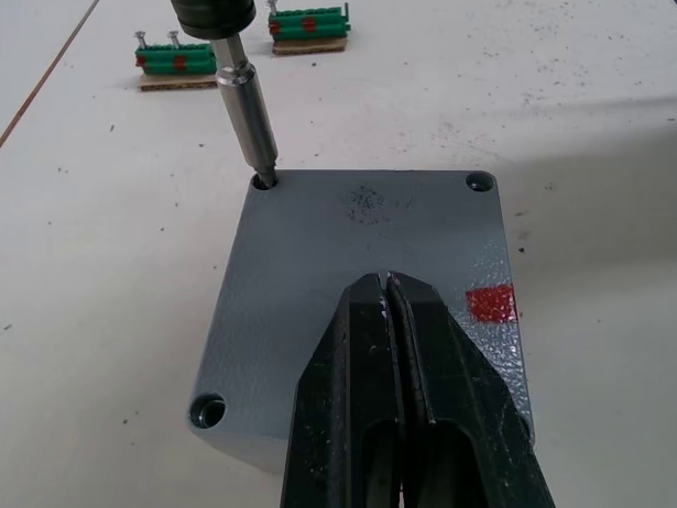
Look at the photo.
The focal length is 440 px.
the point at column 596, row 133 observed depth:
20.1 centimetres
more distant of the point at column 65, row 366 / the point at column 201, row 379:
the point at column 65, row 366
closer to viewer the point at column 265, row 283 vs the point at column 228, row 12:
the point at column 228, row 12
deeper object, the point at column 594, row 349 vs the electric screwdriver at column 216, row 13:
the point at column 594, row 349
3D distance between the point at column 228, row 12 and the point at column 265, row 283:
5.9 centimetres
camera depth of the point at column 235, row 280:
10.8 centimetres
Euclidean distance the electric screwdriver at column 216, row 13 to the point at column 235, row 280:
5.8 centimetres
